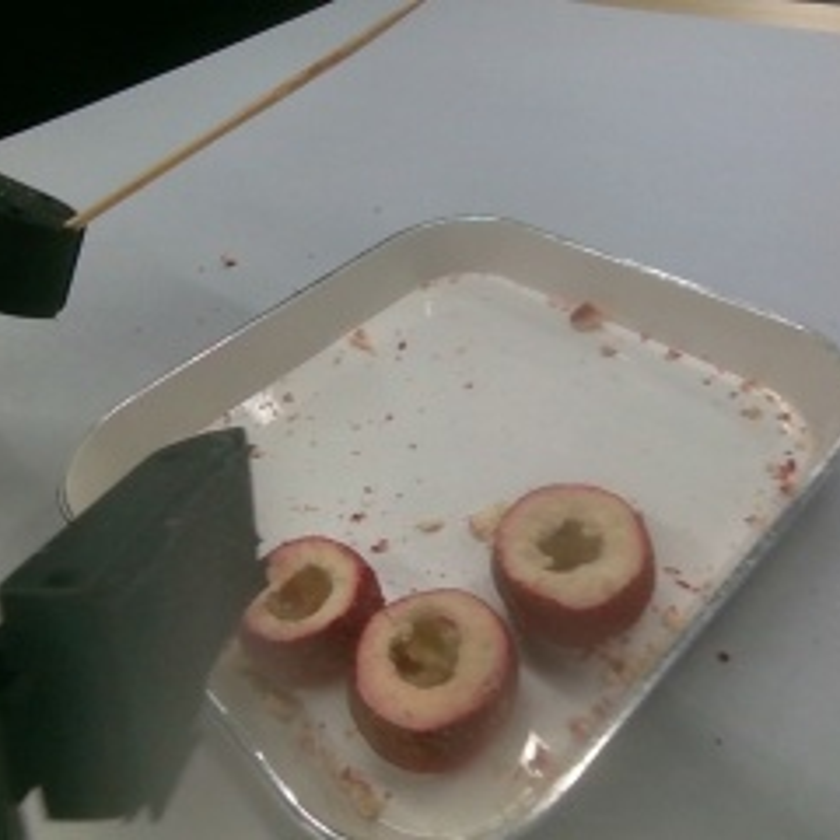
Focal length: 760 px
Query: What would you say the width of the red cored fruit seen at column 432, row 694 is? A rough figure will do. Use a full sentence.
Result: A gripper closing on the red cored fruit seen at column 432, row 694 needs an opening of about 1 inch.
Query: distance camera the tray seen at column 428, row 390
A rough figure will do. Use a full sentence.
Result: The camera is separated from the tray seen at column 428, row 390 by 8 inches.
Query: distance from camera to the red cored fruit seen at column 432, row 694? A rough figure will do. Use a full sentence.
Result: The camera depth at the red cored fruit seen at column 432, row 694 is 5 inches.
